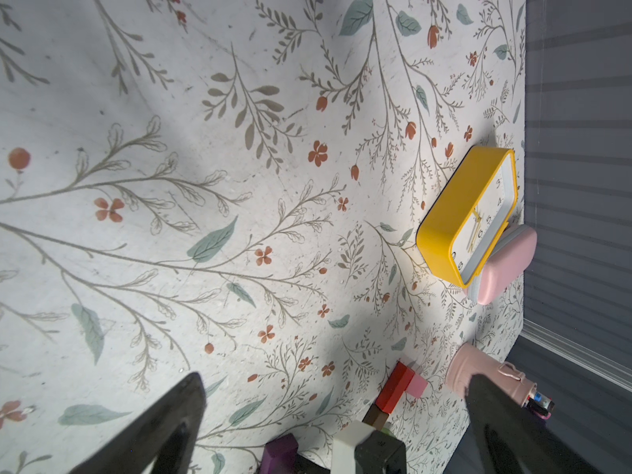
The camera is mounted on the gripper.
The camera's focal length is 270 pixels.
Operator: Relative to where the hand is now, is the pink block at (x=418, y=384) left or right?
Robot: That's right.
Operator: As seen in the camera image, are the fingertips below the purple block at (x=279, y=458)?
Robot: No.
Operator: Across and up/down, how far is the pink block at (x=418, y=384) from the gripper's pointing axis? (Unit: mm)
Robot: Shift 116 mm right and 259 mm down.
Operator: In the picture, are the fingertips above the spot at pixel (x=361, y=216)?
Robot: No.
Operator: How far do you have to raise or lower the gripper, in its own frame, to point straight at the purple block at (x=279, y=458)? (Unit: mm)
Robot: Move the gripper 181 mm down.
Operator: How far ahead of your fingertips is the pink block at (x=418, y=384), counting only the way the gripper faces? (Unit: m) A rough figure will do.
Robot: Close to 0.19 m.
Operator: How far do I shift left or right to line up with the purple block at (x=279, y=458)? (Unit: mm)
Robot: Around 52 mm left.
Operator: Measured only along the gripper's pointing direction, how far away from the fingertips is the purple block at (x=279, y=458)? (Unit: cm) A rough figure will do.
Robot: About 6 cm, forward only.
